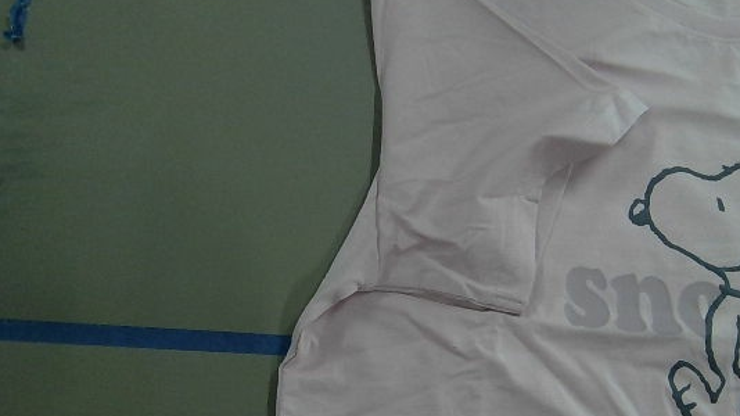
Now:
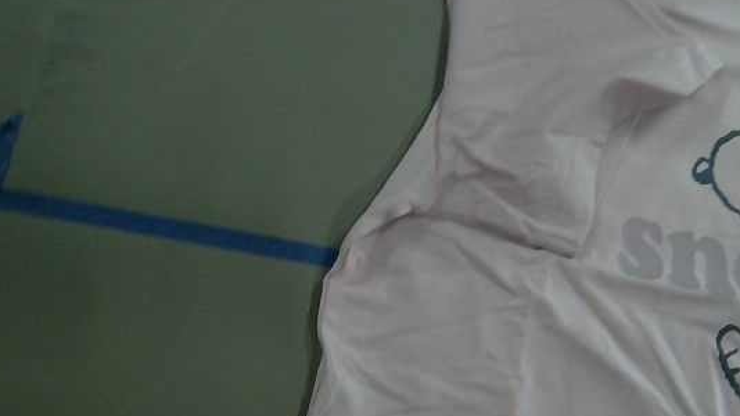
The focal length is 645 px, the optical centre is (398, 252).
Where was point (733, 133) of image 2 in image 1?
[665, 172]
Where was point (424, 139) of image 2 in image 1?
[365, 217]
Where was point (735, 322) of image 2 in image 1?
[685, 358]
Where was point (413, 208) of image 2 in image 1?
[359, 287]
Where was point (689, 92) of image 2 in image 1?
[615, 141]
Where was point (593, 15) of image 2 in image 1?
[518, 75]
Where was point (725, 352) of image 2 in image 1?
[678, 389]
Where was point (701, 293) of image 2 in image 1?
[649, 333]
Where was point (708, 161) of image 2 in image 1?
[644, 202]
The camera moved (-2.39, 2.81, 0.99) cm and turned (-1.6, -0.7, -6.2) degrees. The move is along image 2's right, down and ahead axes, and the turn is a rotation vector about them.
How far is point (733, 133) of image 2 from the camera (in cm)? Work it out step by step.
In image 1: (665, 172)
Lens distortion: small
With the camera's turn undone = (665, 172) rotated by (1.6, 0.7, 6.2) degrees = (683, 183)
Shift in x = 683 − 733 = -50 px
Pixels from centre = 683 − 398 = 285 px
Depth = (focal length × move right − pixels from centre × move ahead) / shift = (645 × (-2.39) − 285 × 0.99) / (-50) = (-1541.55 − 282.15) / (-50) = -1823.7 / (-50) = 36.5 cm
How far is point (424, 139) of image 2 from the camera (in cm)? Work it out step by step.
In image 1: (365, 217)
Lens distortion: small
With the camera's turn undone = (365, 217) rotated by (1.6, 0.7, 6.2) degrees = (378, 196)
Shift in y = 196 − 139 = 57 px
Pixels from centre = 196 − 252 = -56 px
Depth = (focal length × move down − pixels from centre × move ahead) / shift = (645 × 2.81 − (-56) × 0.99) / 57 = (1812.45 − (-55.44)) / 57 = 1867.89 / 57 = 32.8 cm
